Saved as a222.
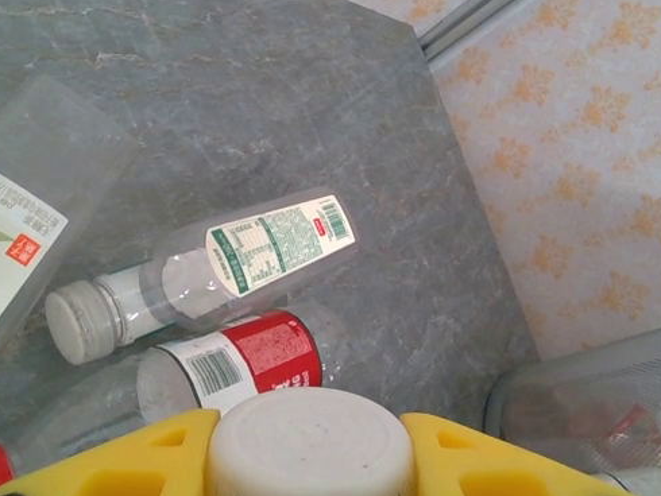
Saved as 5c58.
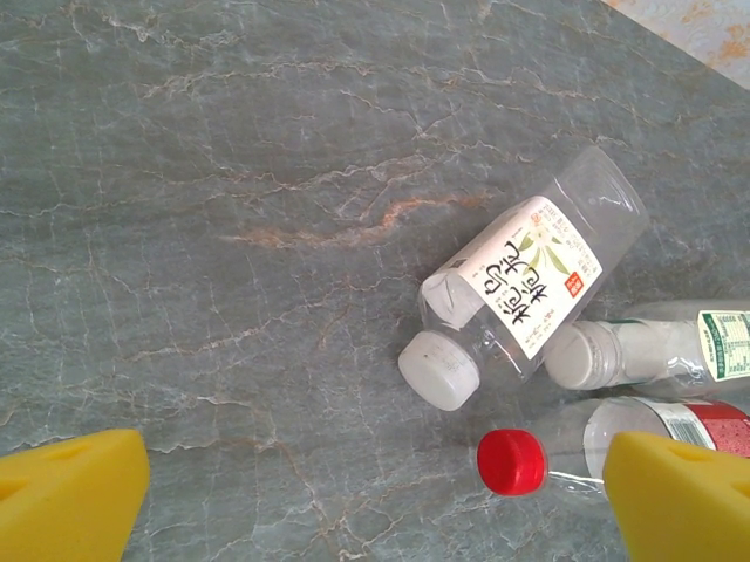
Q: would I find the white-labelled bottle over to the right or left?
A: right
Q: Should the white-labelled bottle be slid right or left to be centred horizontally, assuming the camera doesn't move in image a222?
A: right
